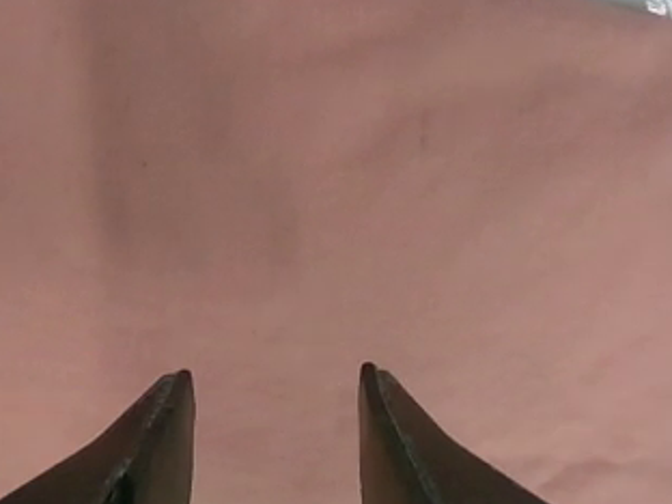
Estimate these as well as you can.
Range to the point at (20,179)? 16.5 centimetres
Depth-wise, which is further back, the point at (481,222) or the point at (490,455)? the point at (490,455)
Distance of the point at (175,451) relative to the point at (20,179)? 7.2 centimetres
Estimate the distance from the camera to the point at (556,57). 18.2 centimetres
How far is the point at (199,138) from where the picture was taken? 17.1 centimetres
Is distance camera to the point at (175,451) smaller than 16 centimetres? yep
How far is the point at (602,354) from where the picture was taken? 22.2 centimetres
